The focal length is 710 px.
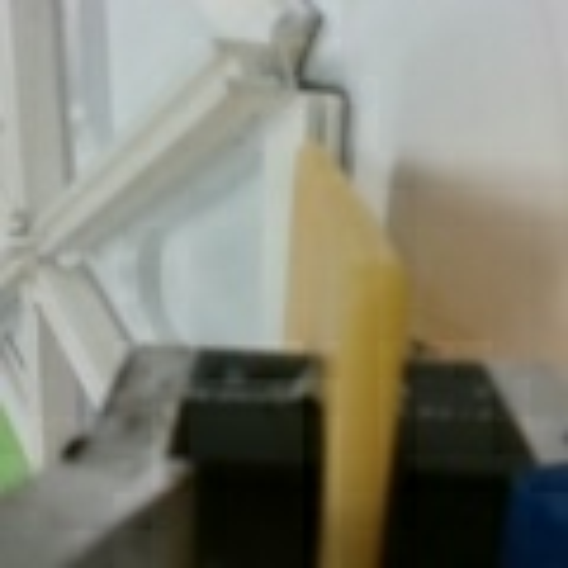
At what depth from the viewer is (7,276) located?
0.581ft

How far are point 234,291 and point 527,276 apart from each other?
6.7 centimetres

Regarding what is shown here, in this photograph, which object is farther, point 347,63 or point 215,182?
point 215,182

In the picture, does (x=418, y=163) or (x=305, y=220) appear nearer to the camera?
(x=305, y=220)

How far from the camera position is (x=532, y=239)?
0.283 feet

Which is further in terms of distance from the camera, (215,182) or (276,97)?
(215,182)

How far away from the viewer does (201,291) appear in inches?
5.88

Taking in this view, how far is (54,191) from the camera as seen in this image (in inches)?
6.45

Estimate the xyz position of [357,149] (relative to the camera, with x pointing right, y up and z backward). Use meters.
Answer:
(0.007, 0.023, -0.105)

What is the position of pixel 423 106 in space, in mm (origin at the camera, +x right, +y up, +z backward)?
(16, 27, -96)

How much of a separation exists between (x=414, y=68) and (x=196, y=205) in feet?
0.192

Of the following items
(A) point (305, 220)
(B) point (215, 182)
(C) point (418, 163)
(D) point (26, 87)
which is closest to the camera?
(A) point (305, 220)

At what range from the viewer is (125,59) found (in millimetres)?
152

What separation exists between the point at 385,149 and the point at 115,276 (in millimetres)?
84

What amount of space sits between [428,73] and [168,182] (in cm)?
5.4

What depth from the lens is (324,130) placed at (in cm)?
10.5

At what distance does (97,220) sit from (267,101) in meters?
0.054

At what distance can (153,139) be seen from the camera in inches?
4.68

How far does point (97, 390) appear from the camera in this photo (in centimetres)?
15.1

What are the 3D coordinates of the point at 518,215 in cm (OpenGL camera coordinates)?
(2.6, 1.1, -8.7)

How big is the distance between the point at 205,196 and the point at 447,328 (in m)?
0.062

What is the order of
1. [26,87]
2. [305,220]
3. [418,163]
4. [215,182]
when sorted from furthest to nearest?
[26,87] > [215,182] > [418,163] > [305,220]

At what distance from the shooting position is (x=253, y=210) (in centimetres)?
13.2
